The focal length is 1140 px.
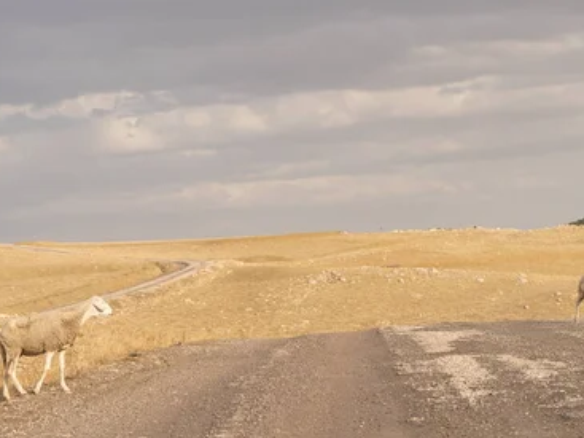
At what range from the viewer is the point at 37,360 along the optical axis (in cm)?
2713

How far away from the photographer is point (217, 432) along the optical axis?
47.2ft

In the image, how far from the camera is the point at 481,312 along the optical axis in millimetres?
45597

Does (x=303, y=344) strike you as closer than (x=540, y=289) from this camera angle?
Yes

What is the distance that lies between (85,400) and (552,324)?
17.4 m

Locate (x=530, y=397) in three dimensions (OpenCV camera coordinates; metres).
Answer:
(3.28, 2.45, 15.74)

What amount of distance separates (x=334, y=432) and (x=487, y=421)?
1.86m

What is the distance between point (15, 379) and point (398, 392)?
6848 mm

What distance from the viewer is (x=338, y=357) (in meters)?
24.0

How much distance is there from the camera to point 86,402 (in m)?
18.9

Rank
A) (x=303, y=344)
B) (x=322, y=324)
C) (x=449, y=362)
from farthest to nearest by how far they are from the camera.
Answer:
(x=322, y=324), (x=303, y=344), (x=449, y=362)

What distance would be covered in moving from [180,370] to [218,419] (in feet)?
27.5

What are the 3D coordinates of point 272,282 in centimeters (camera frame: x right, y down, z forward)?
(-96, 320, 5731)

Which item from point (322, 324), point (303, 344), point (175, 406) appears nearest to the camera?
point (175, 406)

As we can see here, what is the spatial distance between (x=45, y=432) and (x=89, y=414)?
1.58 metres

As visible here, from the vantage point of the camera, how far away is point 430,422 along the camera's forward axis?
14106mm

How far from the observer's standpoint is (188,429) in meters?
14.9

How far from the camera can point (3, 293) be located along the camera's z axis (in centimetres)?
6625

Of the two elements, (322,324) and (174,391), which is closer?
(174,391)

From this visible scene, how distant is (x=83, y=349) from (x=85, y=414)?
11.0 m

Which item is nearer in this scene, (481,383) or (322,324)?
(481,383)

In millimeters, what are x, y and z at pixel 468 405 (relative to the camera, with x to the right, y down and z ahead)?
(2366, 2496, 15296)

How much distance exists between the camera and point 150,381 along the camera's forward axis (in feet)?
71.8
